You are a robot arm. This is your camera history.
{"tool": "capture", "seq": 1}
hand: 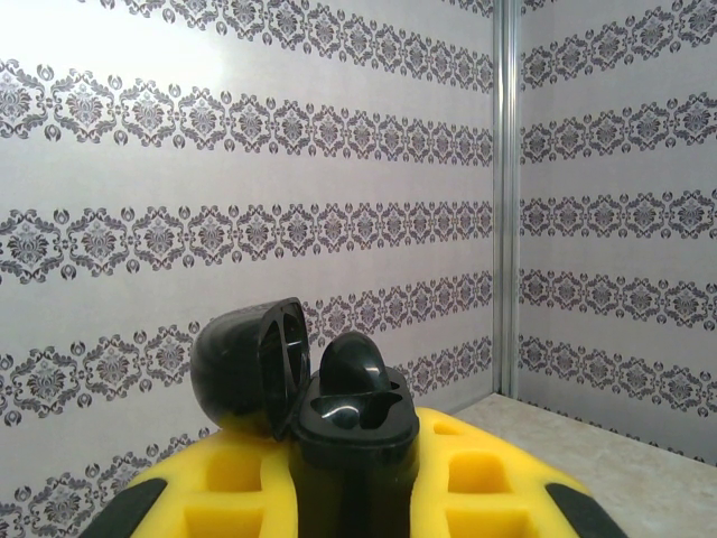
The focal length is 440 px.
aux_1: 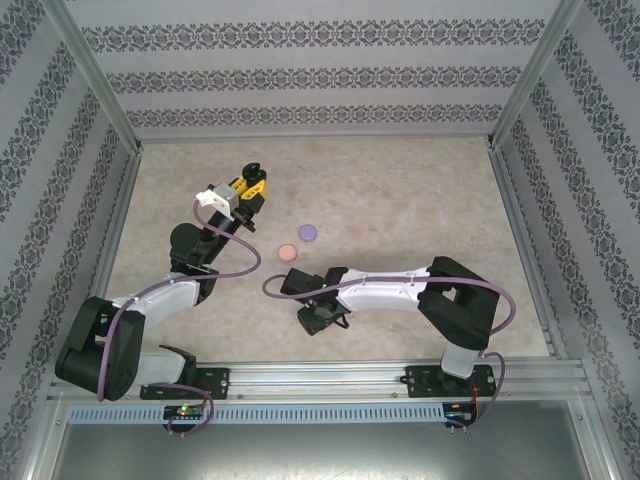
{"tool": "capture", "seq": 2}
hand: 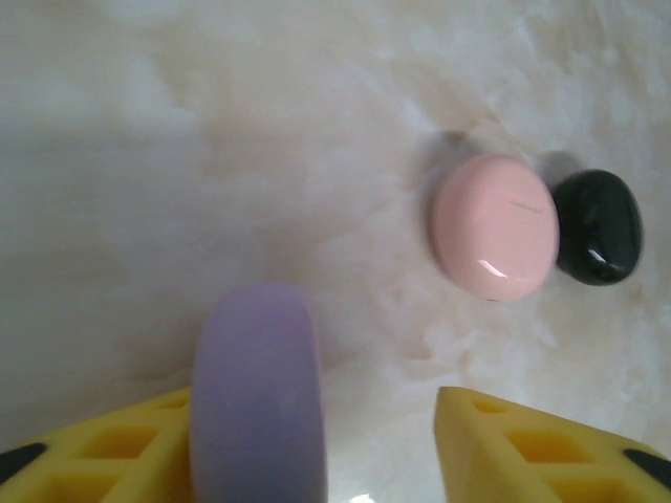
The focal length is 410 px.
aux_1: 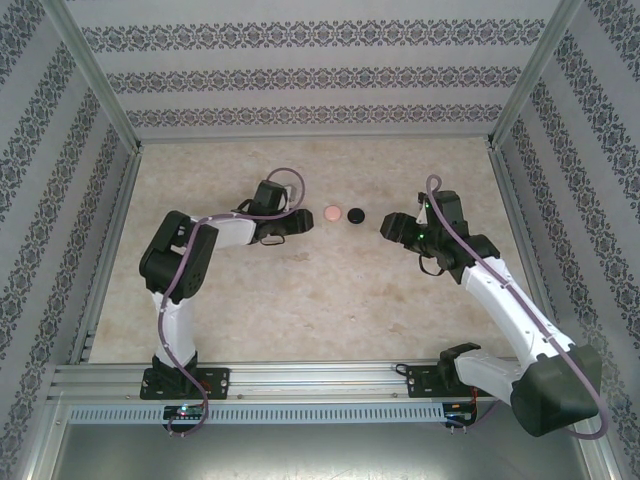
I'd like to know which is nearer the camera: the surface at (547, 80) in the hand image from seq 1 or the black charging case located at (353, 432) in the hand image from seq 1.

The black charging case located at (353, 432) in the hand image from seq 1.

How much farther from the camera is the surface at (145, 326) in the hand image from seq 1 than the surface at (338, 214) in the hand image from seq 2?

36.7 centimeters.

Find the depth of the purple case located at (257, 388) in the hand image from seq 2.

5.7 centimeters.

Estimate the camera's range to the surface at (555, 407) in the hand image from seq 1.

83.4 centimeters.

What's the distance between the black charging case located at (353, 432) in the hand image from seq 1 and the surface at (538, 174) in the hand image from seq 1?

84.3 centimeters.

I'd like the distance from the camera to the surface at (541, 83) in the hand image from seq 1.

78.5 centimeters.

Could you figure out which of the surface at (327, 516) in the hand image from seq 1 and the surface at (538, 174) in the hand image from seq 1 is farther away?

The surface at (538, 174) in the hand image from seq 1.

